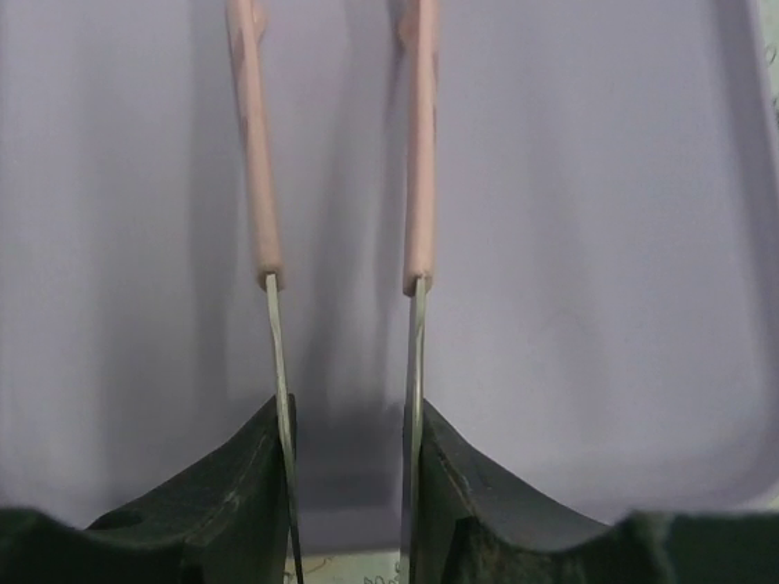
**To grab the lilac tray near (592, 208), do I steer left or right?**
right

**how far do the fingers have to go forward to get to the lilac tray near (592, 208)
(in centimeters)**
5.8 centimeters

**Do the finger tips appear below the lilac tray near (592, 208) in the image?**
yes

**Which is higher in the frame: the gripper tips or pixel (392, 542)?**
the gripper tips

